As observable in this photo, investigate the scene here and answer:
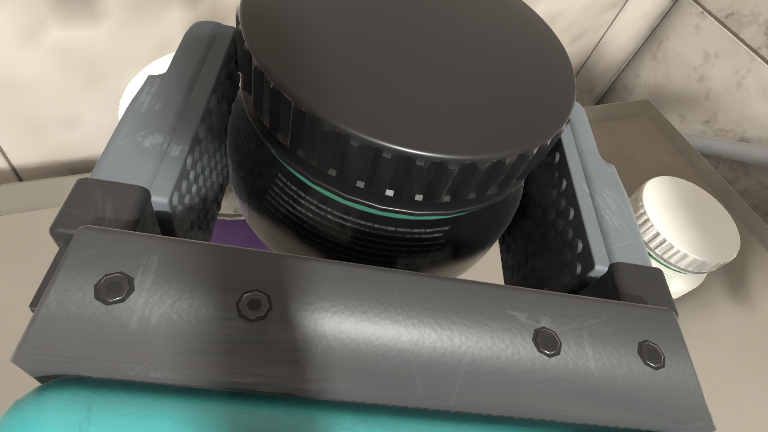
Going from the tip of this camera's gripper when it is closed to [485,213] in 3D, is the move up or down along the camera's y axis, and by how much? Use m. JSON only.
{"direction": "down", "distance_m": 0.027}

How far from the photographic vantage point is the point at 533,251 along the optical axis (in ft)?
0.371

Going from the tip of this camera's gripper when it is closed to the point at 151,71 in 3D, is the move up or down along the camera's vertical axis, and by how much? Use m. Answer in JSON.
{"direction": "up", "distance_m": 0.026}

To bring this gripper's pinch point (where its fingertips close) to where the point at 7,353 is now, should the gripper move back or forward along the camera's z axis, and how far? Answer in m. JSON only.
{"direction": "forward", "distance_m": 0.081}

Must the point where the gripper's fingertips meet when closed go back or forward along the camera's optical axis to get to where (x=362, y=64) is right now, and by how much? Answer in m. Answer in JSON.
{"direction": "back", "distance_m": 0.042}

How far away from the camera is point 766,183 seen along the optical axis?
18.82 inches

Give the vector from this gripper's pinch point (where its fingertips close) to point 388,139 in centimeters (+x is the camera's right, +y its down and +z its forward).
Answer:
(0.0, 1.5, -5.2)

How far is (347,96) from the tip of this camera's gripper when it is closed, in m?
0.049

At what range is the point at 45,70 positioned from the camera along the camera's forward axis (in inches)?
12.80

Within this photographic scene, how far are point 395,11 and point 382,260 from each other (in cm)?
5.4

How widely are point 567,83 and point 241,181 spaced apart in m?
0.075

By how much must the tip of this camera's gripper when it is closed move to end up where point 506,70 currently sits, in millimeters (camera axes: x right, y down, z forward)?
(25, -3, -32)

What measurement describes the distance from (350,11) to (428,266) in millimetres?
57

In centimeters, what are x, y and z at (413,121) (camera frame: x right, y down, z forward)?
(0.5, -1.7, 8.1)

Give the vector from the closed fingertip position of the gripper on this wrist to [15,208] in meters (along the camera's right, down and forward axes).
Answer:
(-0.202, 0.023, 0.123)

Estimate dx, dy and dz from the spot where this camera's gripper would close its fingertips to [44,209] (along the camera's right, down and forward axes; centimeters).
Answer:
(-18.7, 2.4, 12.4)

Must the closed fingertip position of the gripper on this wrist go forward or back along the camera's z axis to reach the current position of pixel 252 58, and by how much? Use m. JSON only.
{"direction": "back", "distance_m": 0.044}

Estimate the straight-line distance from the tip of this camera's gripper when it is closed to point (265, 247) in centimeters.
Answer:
7.7

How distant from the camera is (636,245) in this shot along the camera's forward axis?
94 mm

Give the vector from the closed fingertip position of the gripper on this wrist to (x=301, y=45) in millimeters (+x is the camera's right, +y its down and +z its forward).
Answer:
(-16, -4, -43)
